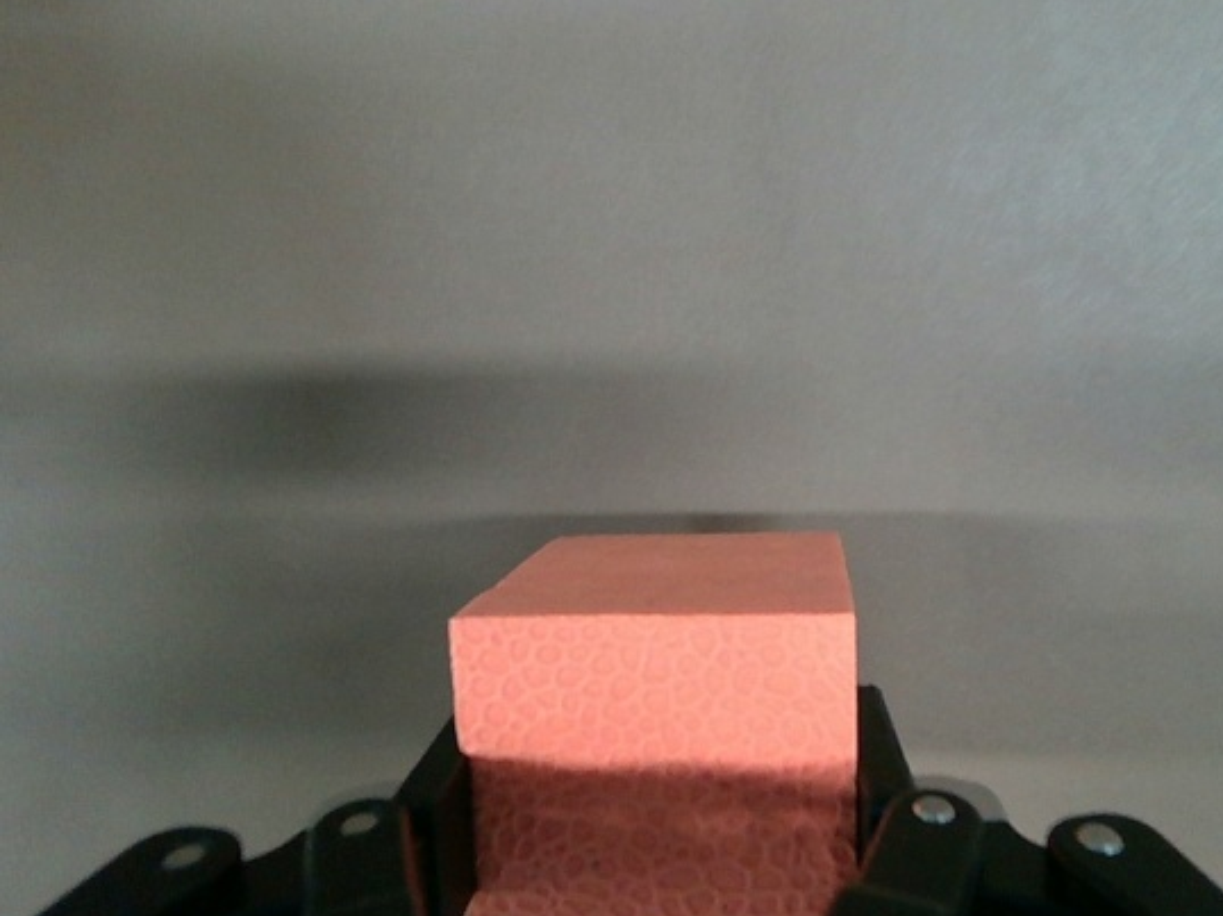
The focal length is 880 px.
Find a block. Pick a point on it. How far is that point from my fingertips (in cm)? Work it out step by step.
Where the fingertips would meet: pixel (675, 721), depth ≈ 16.4 cm
Block: pixel (653, 683), depth ≈ 12.1 cm
Forward = object depth - fingertip depth = 12.1 - 16.4 = -4.3 cm
Right of the fingertips ≈ 0.0 cm
Down from the fingertips ≈ -2.1 cm
Total distance = √(forward² + right² + down²) = √((-4.3)² + 0.0² + (-2.1)²) = 4.8 cm
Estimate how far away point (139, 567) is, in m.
0.242
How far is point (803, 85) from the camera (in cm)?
21.6
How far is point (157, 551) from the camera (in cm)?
24.1
